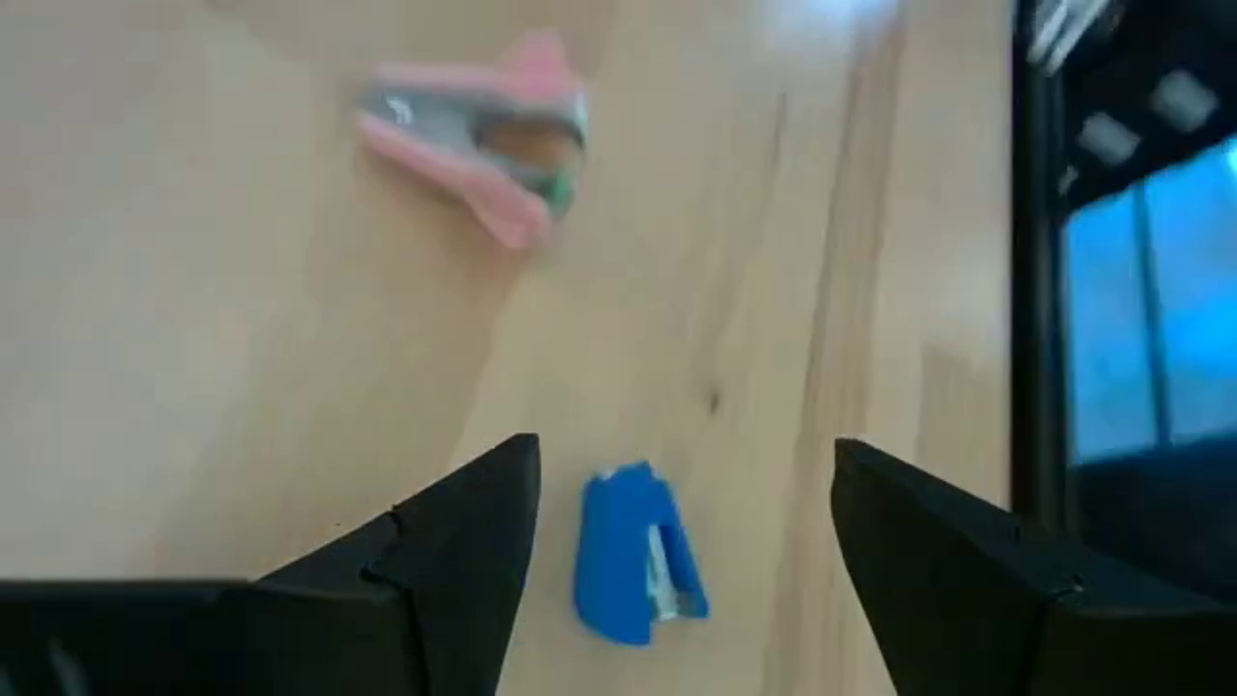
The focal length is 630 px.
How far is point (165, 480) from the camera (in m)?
0.12
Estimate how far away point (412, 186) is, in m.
0.16
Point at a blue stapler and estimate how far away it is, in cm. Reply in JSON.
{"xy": [636, 563], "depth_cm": 14.7}
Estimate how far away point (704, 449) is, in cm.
17.5
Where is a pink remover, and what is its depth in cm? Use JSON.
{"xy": [474, 132], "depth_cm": 16.5}
